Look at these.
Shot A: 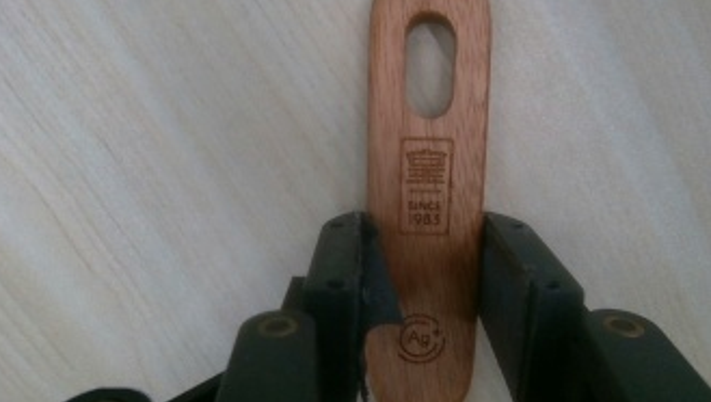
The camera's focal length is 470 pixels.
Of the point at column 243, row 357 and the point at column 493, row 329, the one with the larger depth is the point at column 493, row 329.
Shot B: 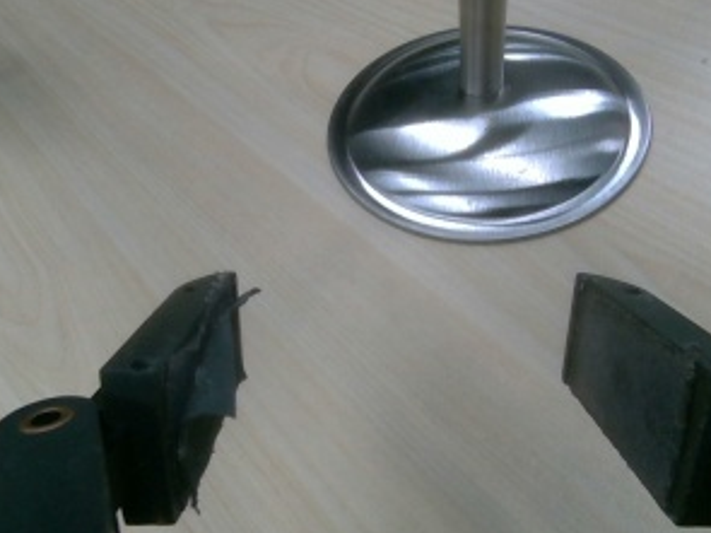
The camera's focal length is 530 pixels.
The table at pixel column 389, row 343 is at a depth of 8 in.
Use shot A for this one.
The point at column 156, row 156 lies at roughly 5 in from the camera.
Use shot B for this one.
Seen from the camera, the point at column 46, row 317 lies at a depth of 9 in.
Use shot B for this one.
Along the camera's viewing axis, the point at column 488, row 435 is 7 in out.
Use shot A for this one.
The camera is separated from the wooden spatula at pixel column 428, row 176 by 4 in.
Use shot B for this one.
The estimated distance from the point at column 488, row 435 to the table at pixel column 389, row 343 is 2 in.
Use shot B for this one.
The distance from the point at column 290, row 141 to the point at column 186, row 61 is 4 in.
